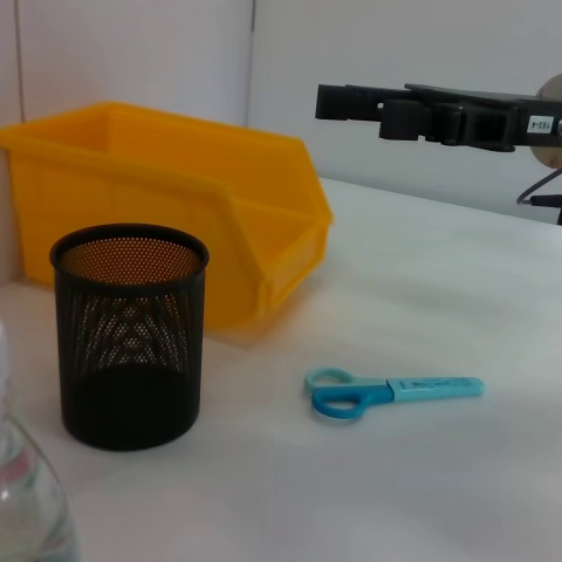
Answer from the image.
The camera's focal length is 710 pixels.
Is the pen holder's width bigger than 0.2 m?
Answer:
No
How much distance separates the camera from the pen holder in m?
Answer:
0.372 m
How long is the pen holder in actual size in m?
Answer:
0.128 m
